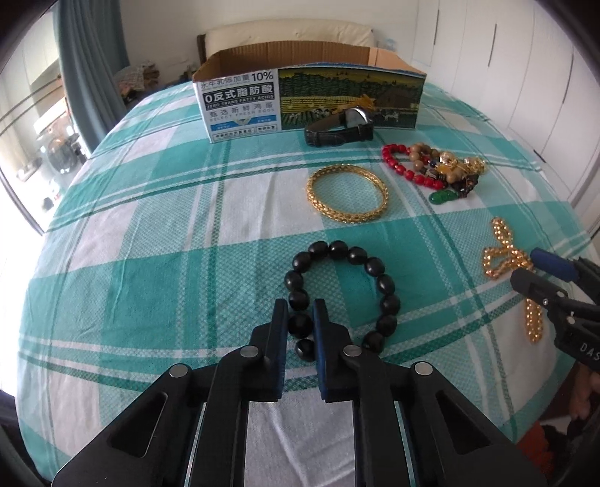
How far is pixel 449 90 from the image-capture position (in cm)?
159.5

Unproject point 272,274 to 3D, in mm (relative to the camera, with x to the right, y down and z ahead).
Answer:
(-15, 16, 142)

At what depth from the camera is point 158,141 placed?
267mm

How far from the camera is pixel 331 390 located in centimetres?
6.5

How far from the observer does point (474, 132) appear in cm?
29.0

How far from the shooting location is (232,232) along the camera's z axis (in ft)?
0.536

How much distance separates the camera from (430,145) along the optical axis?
0.784 feet

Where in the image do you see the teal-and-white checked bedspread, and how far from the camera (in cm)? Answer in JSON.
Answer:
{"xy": [156, 232], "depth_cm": 16.6}

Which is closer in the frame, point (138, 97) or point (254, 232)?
point (254, 232)

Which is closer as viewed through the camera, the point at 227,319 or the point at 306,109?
the point at 227,319

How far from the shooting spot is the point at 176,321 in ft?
0.405

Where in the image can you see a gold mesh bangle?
[347, 193]

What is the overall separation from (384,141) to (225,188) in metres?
0.188

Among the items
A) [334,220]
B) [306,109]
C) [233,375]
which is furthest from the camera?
[306,109]

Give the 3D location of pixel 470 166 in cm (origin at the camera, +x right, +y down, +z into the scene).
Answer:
(20.5, -9.7, 20.6)

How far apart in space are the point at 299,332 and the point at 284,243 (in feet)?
0.207

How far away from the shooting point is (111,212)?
0.184 meters

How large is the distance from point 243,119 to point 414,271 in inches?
9.06

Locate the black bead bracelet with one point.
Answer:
[339,295]

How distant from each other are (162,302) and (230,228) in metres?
0.073

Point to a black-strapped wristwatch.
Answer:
(339,128)
